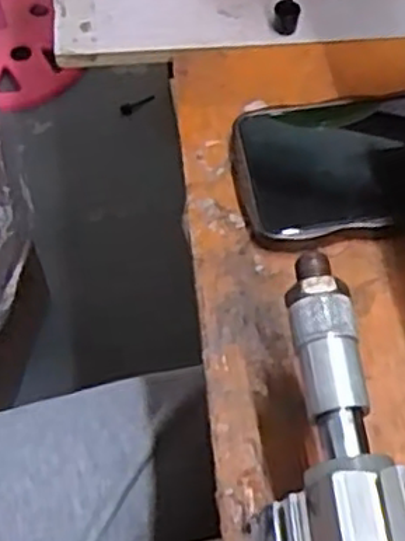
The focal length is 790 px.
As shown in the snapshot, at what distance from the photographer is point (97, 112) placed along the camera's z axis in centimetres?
131.3

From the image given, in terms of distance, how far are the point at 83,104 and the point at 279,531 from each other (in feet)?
3.755

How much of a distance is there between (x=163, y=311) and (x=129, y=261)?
0.094 metres

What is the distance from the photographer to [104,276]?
1232 mm

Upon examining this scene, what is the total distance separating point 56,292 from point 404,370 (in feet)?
3.061

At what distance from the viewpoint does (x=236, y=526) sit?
31.8cm

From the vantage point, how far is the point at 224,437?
0.334 metres

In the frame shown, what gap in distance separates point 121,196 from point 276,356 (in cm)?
93.9

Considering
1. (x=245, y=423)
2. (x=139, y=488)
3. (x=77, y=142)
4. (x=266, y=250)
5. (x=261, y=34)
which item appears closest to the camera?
(x=245, y=423)

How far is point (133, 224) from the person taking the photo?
1.241 m

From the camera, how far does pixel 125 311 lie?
1.222 metres

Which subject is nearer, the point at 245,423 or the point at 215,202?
the point at 245,423

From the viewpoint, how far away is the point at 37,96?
4.429ft

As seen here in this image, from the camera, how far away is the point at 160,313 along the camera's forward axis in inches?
48.00

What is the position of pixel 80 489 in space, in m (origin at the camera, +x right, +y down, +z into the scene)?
(-0.069, 0.125, 0.480)

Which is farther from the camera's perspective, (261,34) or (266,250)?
(261,34)

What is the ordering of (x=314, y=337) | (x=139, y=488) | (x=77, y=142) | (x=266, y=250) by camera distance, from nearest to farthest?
(x=314, y=337) < (x=266, y=250) < (x=139, y=488) < (x=77, y=142)

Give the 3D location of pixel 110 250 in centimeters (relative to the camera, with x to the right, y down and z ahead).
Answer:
(-14.1, -3.3, 123.6)

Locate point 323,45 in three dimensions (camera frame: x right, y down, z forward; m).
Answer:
(0.069, -0.129, 0.437)

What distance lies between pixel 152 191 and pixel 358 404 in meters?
1.013

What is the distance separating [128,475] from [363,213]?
0.224 m

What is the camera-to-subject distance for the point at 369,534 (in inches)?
8.98

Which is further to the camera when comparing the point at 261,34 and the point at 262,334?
the point at 261,34
